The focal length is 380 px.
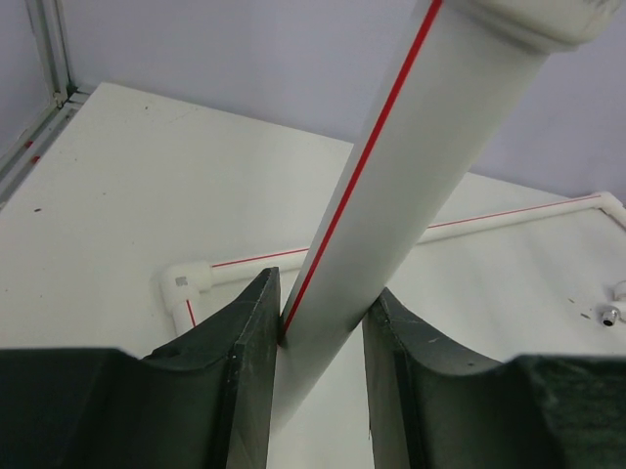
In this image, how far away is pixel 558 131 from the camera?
71.2cm

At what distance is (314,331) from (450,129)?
0.076 m

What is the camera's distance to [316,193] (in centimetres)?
57.2

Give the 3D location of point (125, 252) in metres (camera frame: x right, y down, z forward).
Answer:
(-0.209, 0.019, 0.413)

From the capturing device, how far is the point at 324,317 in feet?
0.381

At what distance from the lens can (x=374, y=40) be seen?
0.582 meters

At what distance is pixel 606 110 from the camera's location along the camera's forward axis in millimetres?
684

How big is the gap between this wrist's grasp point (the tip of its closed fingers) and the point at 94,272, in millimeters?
331

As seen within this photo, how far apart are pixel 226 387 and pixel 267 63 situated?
615 millimetres

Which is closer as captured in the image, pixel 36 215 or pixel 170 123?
pixel 36 215

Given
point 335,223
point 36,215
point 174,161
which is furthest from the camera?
point 174,161

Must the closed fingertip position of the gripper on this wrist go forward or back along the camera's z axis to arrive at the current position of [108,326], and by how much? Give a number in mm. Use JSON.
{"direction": "forward", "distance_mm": 206}

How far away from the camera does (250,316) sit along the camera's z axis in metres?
0.099

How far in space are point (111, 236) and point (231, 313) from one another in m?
0.381

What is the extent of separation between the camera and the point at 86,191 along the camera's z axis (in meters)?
0.453

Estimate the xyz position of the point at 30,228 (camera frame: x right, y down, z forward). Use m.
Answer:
(-0.304, -0.007, 0.400)

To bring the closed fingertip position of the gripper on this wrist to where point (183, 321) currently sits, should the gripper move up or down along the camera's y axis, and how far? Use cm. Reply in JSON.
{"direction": "down", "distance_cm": 6.4}

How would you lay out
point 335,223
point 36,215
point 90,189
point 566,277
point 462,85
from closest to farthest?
point 462,85
point 335,223
point 36,215
point 90,189
point 566,277

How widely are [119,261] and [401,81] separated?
16.00 inches

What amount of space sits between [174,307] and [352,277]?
1.022ft

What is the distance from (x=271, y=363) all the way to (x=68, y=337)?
12.04 inches

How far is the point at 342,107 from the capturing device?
2.171ft

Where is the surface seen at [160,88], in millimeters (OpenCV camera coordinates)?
(-259, -242, 625)

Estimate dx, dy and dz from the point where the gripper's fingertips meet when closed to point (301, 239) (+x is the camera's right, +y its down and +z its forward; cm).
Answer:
(-2.2, -1.3, 35.1)

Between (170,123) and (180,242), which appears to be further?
(170,123)

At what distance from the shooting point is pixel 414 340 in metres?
0.084
